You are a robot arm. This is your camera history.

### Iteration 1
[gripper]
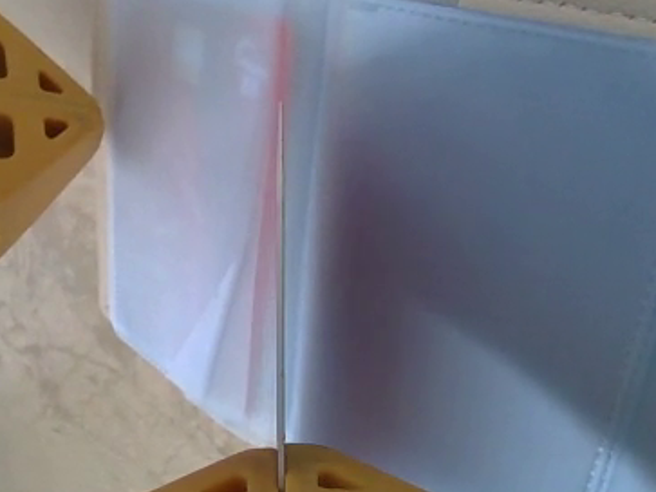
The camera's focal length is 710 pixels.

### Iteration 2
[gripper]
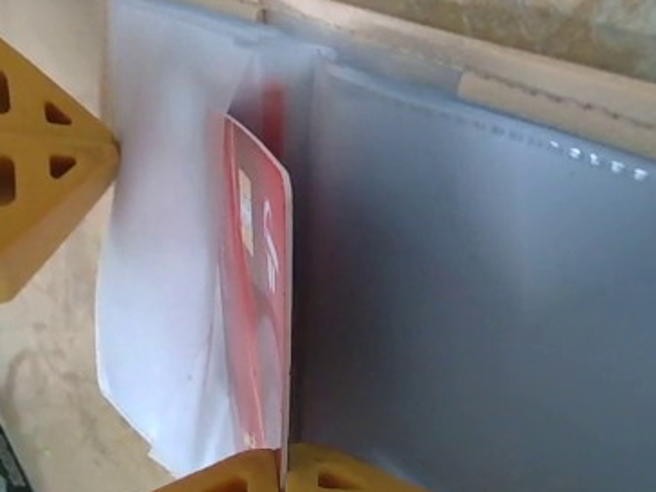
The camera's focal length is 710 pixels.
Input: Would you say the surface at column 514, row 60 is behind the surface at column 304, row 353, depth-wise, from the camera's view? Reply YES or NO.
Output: NO
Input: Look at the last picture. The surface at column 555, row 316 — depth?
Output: Roughly 3.1 inches

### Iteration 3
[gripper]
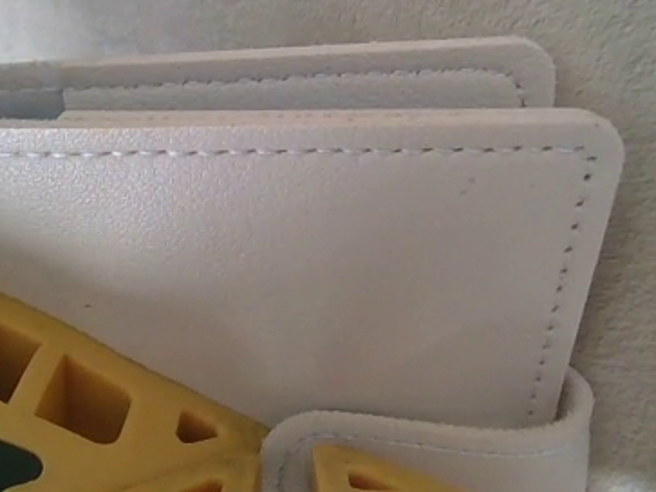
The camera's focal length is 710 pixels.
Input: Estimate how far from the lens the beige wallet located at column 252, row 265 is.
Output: Roughly 3.2 inches
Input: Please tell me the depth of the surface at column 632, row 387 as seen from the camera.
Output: Roughly 3.6 inches
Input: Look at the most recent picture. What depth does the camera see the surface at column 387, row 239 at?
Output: Roughly 3.0 inches
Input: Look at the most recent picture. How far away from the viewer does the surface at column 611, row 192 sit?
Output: Roughly 2.9 inches
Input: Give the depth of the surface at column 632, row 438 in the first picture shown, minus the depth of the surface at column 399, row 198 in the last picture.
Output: 1.2 inches
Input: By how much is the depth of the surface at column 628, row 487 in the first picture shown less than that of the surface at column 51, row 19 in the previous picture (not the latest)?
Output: 3.3 inches
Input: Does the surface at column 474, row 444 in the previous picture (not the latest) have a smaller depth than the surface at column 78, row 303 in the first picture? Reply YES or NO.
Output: YES
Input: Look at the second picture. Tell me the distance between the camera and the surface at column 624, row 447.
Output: Roughly 3.0 inches
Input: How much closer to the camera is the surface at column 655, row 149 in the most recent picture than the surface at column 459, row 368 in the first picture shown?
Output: 1.6 inches
